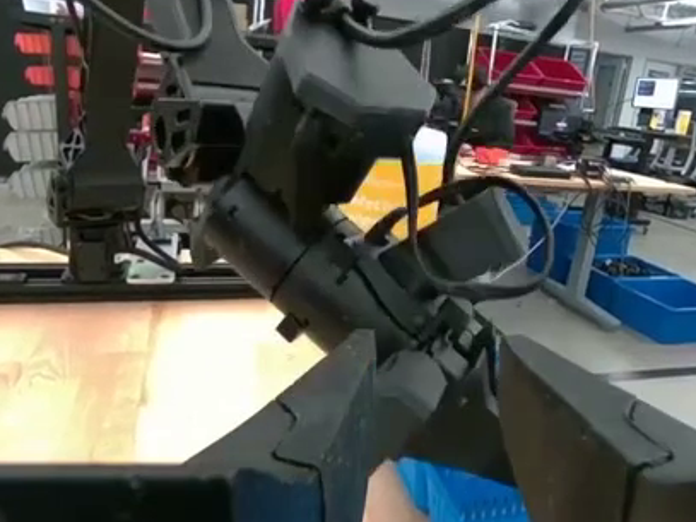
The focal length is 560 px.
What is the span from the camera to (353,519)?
7.7cm

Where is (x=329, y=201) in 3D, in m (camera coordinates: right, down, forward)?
(-0.008, -0.026, 0.237)

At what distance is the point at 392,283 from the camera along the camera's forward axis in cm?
24.5

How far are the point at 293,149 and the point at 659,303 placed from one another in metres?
2.778

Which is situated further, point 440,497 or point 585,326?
point 585,326

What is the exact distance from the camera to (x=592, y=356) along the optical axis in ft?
7.864

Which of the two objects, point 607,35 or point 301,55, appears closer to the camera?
point 301,55

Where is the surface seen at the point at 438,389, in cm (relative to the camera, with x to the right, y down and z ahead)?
(3.4, 4.7, 20.4)

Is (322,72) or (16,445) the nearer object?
(322,72)

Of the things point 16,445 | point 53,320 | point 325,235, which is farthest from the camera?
point 53,320

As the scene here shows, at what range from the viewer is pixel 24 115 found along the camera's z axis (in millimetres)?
2392

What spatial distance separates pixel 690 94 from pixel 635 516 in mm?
5821

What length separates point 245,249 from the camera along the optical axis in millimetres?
253

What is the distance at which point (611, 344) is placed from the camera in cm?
252.1

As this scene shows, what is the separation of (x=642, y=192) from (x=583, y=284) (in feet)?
2.074

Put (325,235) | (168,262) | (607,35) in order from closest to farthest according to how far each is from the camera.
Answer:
1. (325,235)
2. (168,262)
3. (607,35)

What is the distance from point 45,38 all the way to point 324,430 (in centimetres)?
272.9

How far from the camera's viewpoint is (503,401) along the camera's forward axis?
9.6 centimetres

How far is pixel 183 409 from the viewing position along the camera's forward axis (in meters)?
0.438

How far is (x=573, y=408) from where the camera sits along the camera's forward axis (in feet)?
0.229

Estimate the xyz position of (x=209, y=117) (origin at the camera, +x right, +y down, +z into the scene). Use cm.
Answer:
(-6.3, -6.6, 25.7)

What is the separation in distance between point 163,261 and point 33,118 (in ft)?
7.040

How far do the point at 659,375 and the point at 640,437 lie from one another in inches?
102.88
